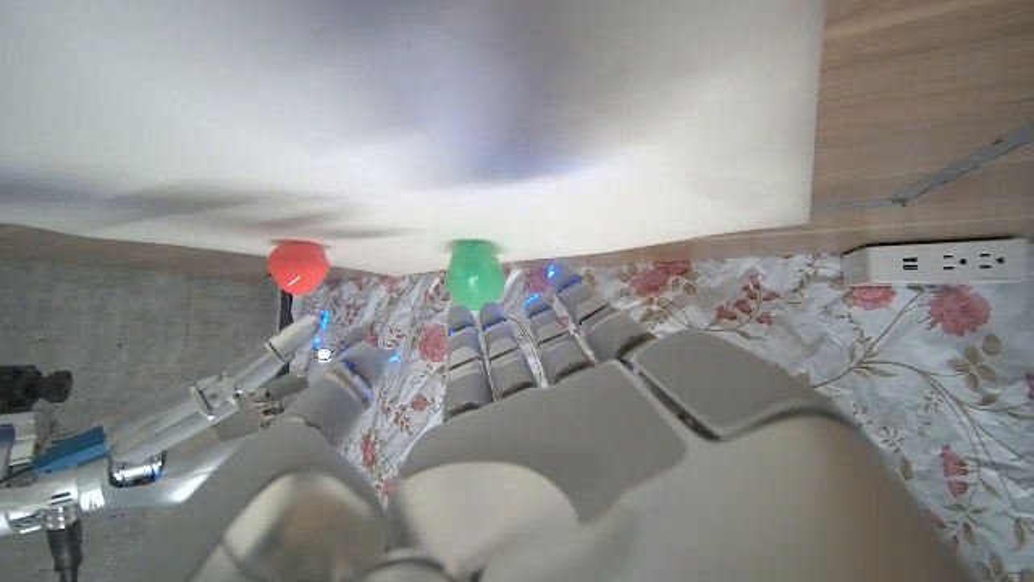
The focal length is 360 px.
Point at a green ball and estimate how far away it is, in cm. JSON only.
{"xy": [475, 280], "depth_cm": 39.4}
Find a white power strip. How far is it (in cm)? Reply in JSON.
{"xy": [924, 259], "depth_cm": 43.3}
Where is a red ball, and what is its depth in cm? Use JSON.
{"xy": [299, 265], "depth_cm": 40.6}
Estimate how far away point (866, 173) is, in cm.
24.1
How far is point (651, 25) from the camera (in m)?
0.111
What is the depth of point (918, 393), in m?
0.471
